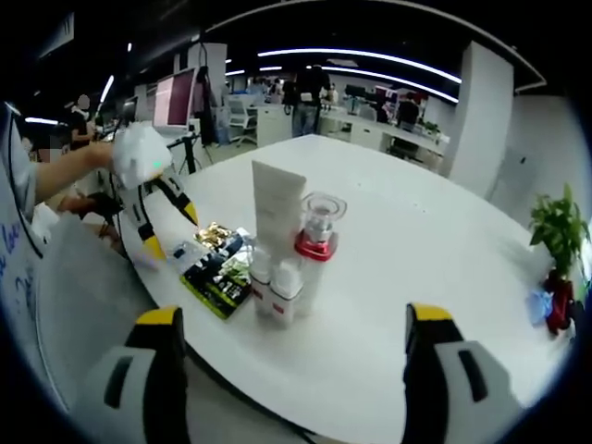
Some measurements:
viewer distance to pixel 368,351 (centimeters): 19.9
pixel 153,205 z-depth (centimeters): 42.2
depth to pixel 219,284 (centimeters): 26.8
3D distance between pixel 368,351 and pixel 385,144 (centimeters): 263.6
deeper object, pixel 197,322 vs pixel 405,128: pixel 405,128
